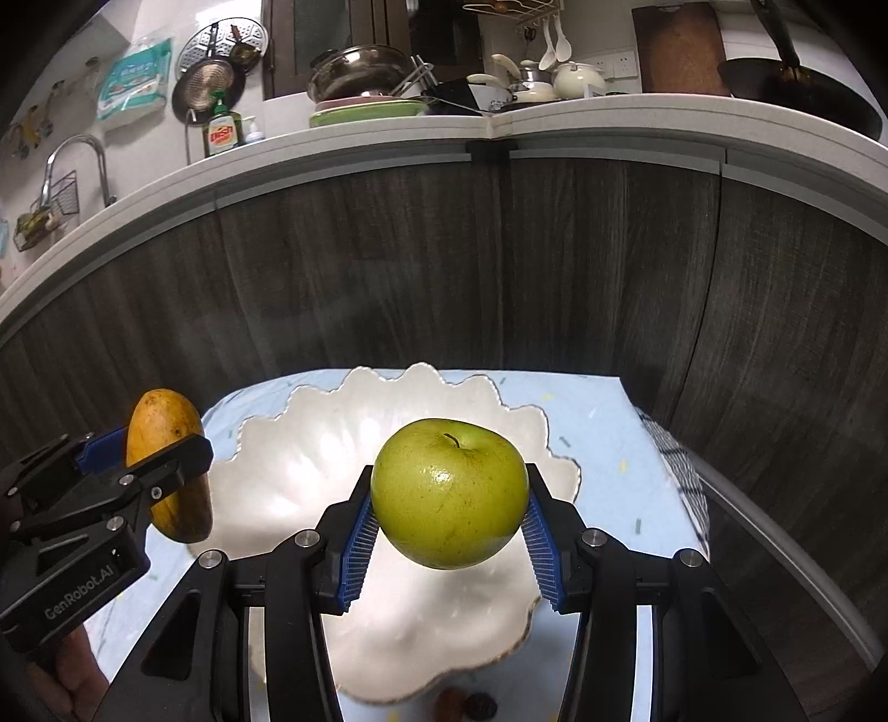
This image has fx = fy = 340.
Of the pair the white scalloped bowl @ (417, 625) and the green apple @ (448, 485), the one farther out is the white scalloped bowl.
